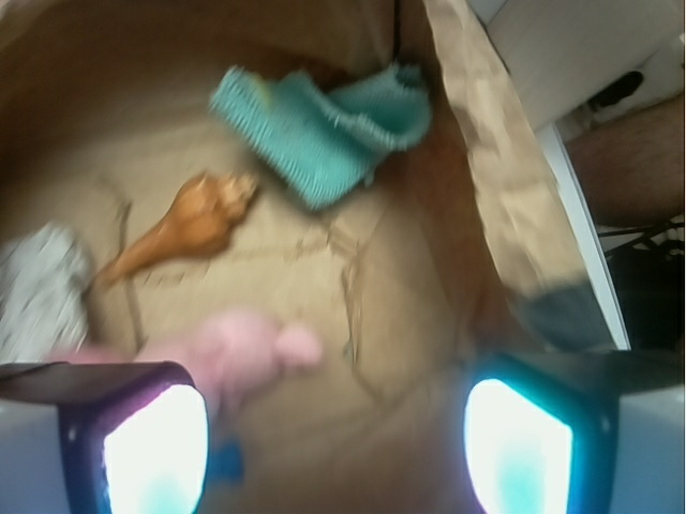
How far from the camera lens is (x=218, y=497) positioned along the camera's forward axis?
0.16 meters

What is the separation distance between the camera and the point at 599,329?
0.294 feet

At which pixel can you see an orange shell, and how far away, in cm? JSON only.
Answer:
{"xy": [188, 226], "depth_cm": 16.5}

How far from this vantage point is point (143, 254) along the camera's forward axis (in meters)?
0.17

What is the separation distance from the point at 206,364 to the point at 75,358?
0.191ft

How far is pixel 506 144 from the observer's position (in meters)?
0.10

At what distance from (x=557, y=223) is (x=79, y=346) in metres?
0.19

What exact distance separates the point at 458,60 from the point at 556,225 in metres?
0.05

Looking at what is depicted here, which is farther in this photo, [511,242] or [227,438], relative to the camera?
[227,438]

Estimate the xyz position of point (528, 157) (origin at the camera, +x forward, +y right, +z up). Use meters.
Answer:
(0.099, 0.059, 0.030)

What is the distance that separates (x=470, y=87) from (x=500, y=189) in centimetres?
3.0

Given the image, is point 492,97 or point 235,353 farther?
point 235,353

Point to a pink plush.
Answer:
[241,353]

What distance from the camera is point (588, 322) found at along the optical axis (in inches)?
3.56

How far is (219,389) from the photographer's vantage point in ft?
0.49

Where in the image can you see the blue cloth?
[323, 133]

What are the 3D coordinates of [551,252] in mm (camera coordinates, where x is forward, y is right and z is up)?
(97, 63, 3)

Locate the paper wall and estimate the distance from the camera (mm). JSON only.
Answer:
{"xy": [481, 162], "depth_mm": 98}

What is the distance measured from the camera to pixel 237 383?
15.5 cm

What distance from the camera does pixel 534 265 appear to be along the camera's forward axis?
3.82 inches
